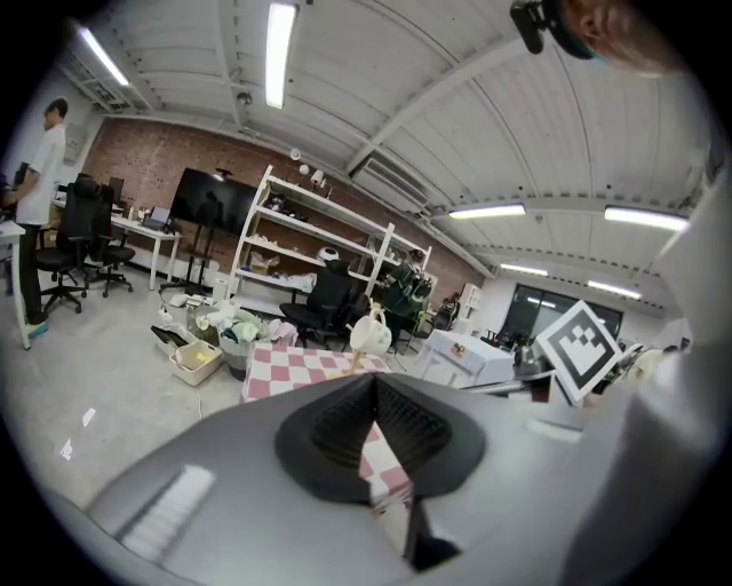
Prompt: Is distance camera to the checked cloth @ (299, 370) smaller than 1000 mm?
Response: Yes.

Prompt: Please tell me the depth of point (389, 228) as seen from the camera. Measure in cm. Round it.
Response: 261 cm.

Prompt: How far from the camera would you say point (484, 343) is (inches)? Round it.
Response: 65 in.

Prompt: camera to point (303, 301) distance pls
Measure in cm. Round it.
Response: 271 cm.

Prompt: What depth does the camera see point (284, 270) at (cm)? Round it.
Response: 253 cm.

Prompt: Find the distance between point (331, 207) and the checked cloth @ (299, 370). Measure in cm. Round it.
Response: 229 cm.

